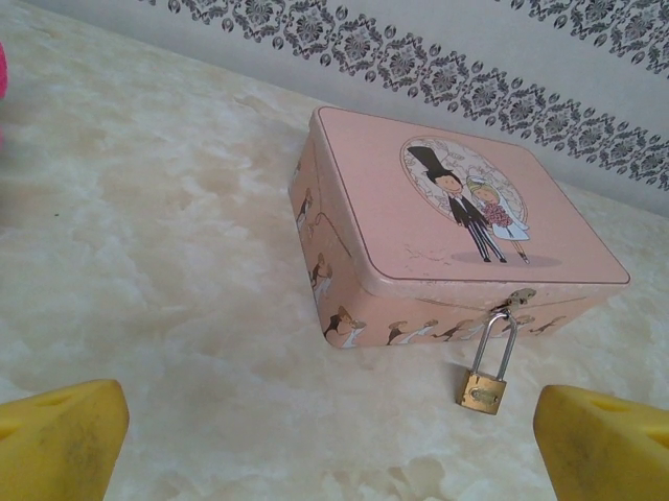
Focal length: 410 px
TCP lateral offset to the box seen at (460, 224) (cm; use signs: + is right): +9.3
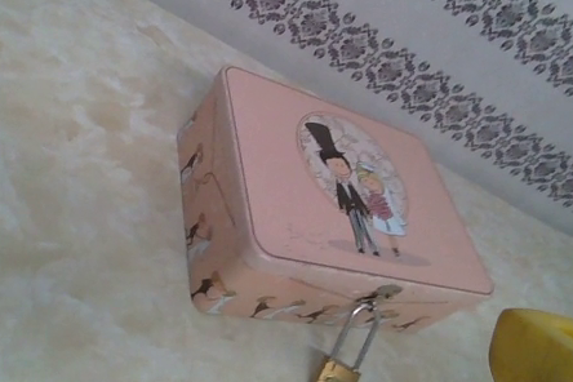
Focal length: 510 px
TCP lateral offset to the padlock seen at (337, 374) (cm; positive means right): +7.1
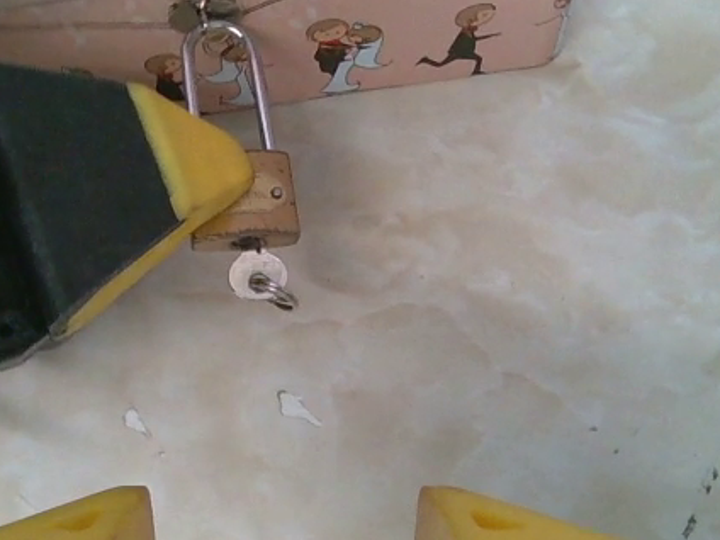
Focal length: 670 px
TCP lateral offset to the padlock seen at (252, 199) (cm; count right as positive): -0.8
